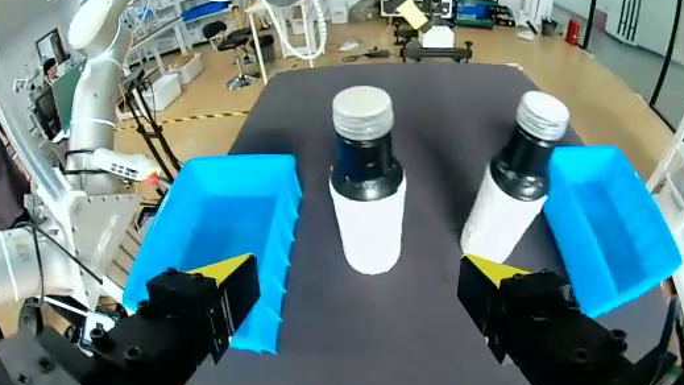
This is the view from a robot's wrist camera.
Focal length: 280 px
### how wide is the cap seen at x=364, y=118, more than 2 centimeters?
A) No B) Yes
B

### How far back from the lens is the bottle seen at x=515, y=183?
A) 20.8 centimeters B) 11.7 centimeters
A

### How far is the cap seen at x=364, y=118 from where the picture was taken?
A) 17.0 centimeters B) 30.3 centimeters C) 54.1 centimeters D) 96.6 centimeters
A

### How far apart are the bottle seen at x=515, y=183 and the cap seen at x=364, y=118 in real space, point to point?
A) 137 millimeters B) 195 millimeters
A

